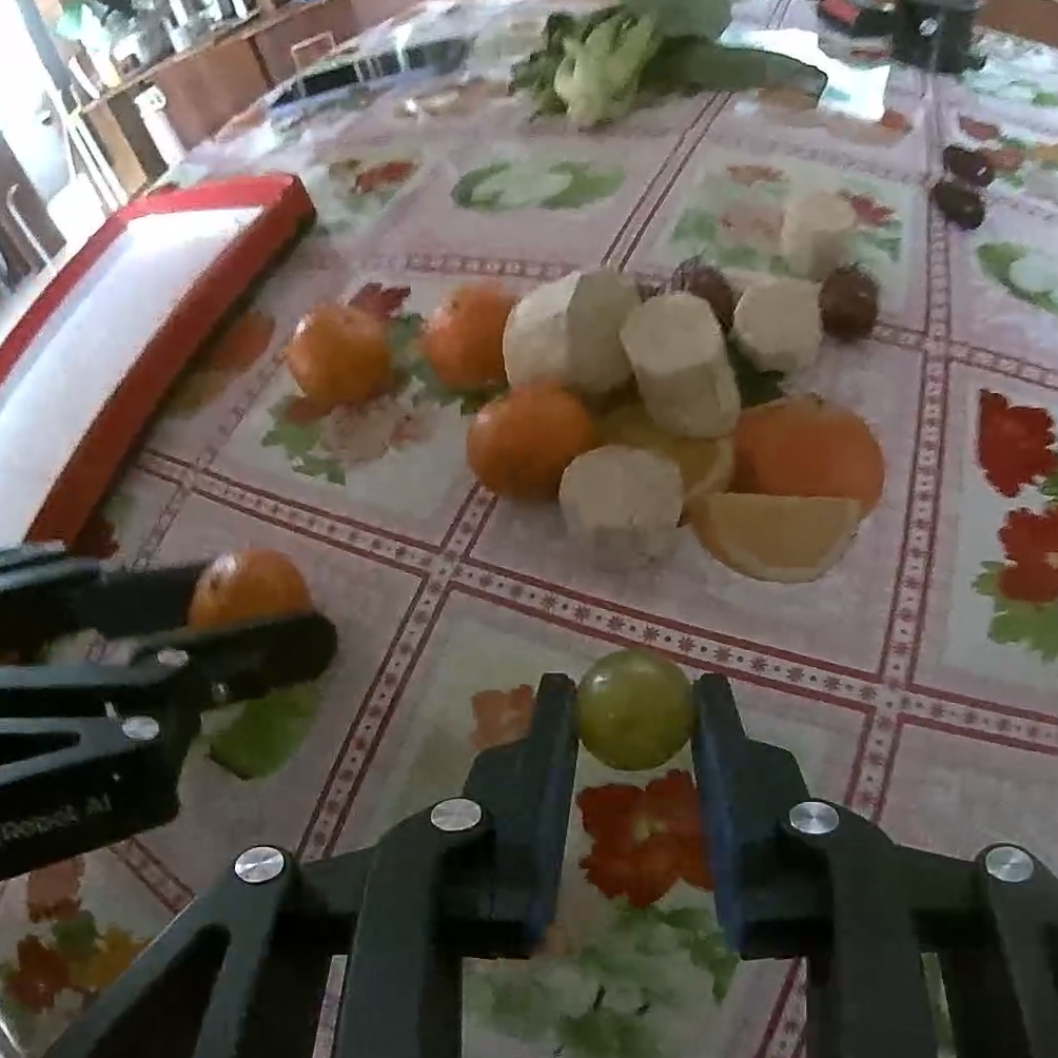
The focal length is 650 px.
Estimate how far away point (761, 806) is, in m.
0.081
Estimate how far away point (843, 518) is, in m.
0.169
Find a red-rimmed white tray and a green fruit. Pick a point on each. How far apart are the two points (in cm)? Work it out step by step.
Red-rimmed white tray: pixel (106, 335), depth ≈ 26.7 cm
Green fruit: pixel (633, 697), depth ≈ 11.1 cm
Offset in the image plane ≈ 32.5 cm
Depth offset = 26.7 − 11.1 = 15.6 cm
Straight-line distance = √(offset in the image plane² + depth offset²) = √(32.5² + 15.6²) = 36.1 cm
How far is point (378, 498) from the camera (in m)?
0.188
